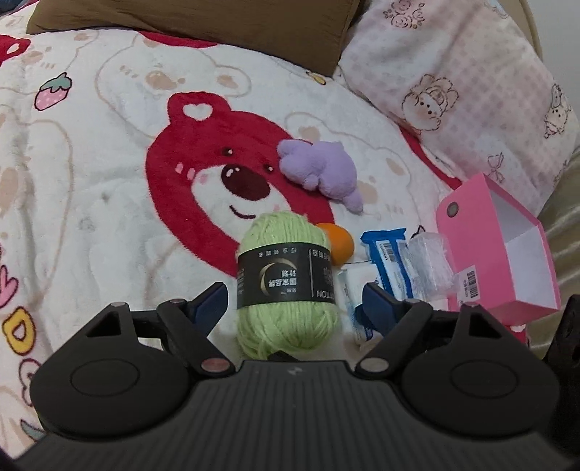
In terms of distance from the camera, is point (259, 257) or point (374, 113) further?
point (374, 113)

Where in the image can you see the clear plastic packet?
(431, 261)

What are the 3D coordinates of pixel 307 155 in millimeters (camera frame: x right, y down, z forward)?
(16, -74, 291)

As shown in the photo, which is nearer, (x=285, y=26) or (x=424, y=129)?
(x=285, y=26)

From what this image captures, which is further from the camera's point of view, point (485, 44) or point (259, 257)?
point (485, 44)

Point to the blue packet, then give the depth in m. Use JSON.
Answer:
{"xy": [390, 261], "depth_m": 0.284}

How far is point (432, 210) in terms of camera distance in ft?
1.326

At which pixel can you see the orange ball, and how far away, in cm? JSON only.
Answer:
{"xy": [339, 243], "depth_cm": 25.9}

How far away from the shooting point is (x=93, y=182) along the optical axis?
0.651ft

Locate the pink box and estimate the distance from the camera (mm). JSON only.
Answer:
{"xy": [500, 250], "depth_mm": 266}

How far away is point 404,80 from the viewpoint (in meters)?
0.409

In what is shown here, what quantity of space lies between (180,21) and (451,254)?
0.549 meters

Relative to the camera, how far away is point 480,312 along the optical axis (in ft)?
0.250

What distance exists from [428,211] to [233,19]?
442 mm

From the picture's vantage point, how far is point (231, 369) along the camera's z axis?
6.0cm

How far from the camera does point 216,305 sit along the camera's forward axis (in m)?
0.125

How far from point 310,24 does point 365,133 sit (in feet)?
0.689

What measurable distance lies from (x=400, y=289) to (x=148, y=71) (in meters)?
0.421

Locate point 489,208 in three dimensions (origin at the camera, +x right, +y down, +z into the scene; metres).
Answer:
(0.270, -0.021, 0.298)

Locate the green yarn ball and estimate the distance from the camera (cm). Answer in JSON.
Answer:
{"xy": [286, 286], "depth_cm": 17.5}

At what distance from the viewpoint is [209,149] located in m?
0.275

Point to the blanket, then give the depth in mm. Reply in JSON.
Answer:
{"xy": [91, 174], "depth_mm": 201}

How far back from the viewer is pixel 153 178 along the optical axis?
0.228 meters
